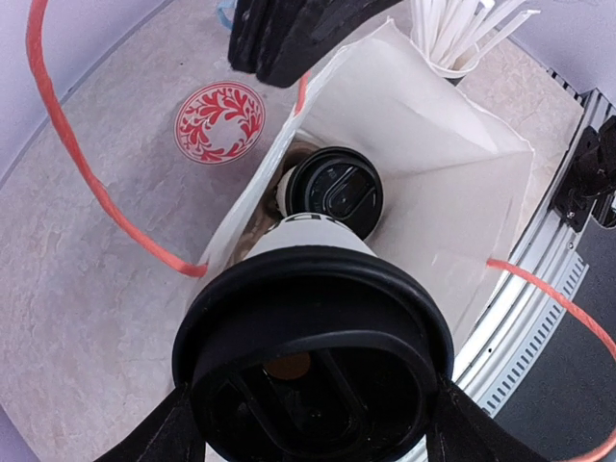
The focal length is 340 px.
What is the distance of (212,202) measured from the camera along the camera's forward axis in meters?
0.426

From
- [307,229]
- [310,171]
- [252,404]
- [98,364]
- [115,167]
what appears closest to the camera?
[252,404]

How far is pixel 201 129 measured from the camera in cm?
41.9

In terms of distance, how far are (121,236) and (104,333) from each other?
5.46 inches

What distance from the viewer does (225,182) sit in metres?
0.430

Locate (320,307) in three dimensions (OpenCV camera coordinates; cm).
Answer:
(0.3, 1.8, 8.0)

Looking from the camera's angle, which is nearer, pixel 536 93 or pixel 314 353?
pixel 314 353

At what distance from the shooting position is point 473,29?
12.16 inches

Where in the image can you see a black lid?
(314, 356)

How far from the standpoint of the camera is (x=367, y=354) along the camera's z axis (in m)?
0.084

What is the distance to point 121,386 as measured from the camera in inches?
15.17

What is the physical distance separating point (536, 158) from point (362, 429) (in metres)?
0.505

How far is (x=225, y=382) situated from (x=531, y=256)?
46.1cm

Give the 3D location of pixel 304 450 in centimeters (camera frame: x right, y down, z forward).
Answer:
(-0.1, 6.5, 8.7)

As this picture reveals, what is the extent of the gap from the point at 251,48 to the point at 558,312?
0.511m

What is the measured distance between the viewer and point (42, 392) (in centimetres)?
38.2

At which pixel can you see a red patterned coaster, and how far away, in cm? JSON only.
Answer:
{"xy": [218, 120], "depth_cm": 42.7}

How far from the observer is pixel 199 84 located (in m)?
0.459

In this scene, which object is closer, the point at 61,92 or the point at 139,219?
the point at 139,219
